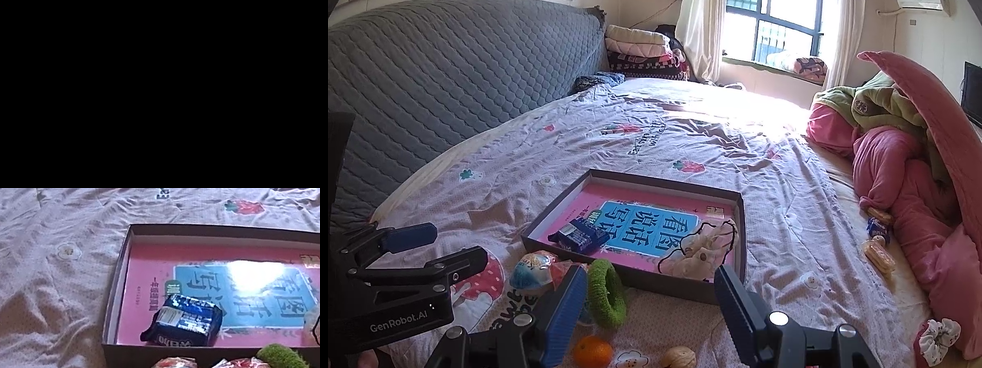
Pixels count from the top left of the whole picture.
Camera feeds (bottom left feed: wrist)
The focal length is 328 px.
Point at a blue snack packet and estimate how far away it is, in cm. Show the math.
Position in the image: (184, 319)
Edge pixels: (153, 315), (217, 332)
Size in pixels = sqrt((217 - 153)**2 + (332 - 315)**2) = 66 px
True size ~ 6.2 cm
Distance from the camera = focal length * true size / size in pixels = 328 * 6.2 / 66 = 30.8 cm
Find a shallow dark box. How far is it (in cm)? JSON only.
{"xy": [120, 292], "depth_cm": 36.0}
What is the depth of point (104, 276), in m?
0.40
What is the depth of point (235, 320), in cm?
33.9
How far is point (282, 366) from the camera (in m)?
0.22
